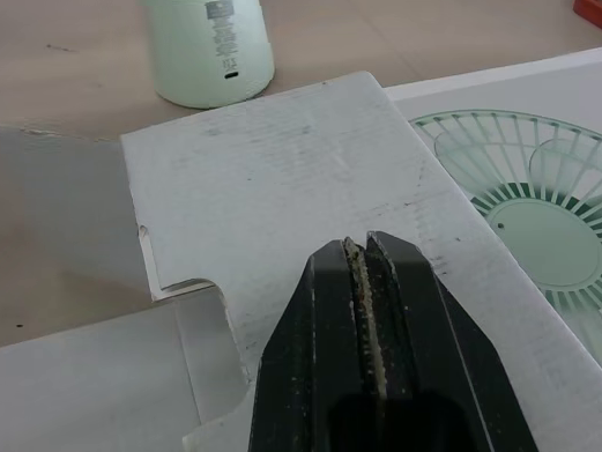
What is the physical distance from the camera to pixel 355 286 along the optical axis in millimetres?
82

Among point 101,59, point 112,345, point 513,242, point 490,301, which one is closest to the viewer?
point 490,301

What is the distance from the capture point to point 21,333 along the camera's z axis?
18.3 centimetres

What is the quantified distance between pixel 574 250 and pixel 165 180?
11.3cm

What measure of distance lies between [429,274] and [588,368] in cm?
4.1

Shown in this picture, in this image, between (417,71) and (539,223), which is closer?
(539,223)

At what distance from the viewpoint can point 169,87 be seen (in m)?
0.280

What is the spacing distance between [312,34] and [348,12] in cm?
5.0

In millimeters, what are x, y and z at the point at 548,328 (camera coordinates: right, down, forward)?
(53, 22, 95)

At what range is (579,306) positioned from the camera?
0.109m

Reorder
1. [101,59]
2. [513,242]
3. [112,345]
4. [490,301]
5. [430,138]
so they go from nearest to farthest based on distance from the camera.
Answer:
[490,301]
[513,242]
[430,138]
[112,345]
[101,59]

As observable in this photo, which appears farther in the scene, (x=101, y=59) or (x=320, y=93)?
(x=101, y=59)

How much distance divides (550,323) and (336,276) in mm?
51

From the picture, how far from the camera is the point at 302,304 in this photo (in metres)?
0.077

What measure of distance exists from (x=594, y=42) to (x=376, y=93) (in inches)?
12.27

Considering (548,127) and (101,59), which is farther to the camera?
(101,59)

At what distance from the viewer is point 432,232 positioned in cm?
11.2

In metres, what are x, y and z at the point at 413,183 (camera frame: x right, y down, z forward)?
(0.031, -0.012, 0.125)

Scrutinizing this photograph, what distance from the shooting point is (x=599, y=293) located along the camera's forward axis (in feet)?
0.365

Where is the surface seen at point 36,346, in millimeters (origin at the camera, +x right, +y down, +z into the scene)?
(-101, 46, 179)

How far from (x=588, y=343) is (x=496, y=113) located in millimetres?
83

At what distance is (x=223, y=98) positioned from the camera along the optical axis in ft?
0.914

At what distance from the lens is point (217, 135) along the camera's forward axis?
5.39 inches
